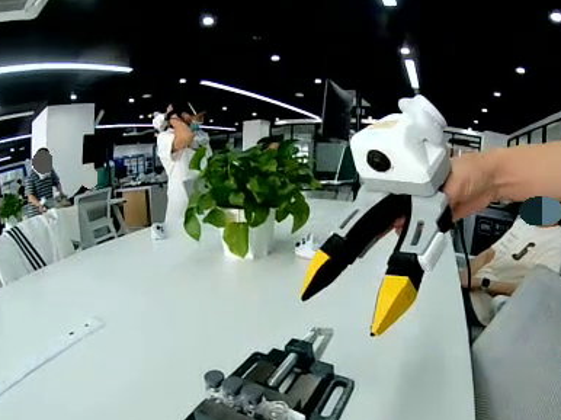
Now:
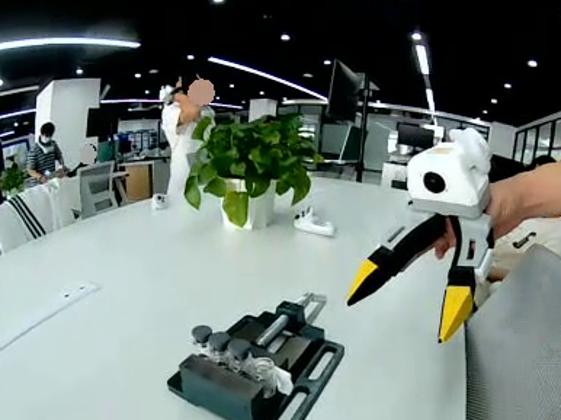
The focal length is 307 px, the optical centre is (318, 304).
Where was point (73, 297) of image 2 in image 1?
[78, 334]
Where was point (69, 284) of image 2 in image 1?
[72, 320]
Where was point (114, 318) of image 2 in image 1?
[121, 358]
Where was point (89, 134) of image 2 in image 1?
[85, 160]
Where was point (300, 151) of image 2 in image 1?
[297, 178]
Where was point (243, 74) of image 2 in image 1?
[235, 96]
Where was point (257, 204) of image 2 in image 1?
[258, 233]
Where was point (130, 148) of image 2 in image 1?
[126, 173]
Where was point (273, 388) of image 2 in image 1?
out of view
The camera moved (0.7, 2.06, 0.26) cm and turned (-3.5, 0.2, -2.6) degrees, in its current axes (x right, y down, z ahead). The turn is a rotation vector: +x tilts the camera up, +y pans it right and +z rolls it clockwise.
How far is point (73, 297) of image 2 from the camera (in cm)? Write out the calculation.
Match in image 1: (78, 334)
Lens distortion: too large to triangulate
Depth ≈ 40.2 cm
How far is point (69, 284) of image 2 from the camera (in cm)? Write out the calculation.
Match in image 1: (72, 320)
Lens distortion: too large to triangulate
Depth ≈ 44.2 cm
